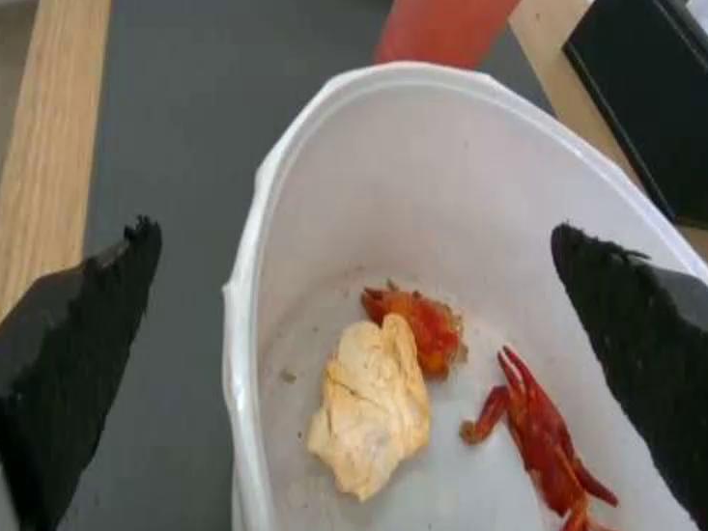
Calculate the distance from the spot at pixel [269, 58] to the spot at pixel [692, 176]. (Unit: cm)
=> The vector from the spot at pixel [269, 58] to the spot at pixel [692, 176] has a length of 39.2 centimeters.
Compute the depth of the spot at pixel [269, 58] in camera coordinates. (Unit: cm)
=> Seen from the camera, the spot at pixel [269, 58] lies at a depth of 31.3 centimeters.
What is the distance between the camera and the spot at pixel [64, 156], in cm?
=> The spot at pixel [64, 156] is at a depth of 21.3 centimeters.
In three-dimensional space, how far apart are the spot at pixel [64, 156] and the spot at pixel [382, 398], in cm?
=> As the crow flies, the spot at pixel [64, 156] to the spot at pixel [382, 398] is 17.3 centimeters.
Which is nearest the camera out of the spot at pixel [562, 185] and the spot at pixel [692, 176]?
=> Of the spot at pixel [562, 185] and the spot at pixel [692, 176], the lower depth value goes to the spot at pixel [562, 185].
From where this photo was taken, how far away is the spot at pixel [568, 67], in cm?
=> In camera coordinates, the spot at pixel [568, 67] has a depth of 53.9 centimeters.
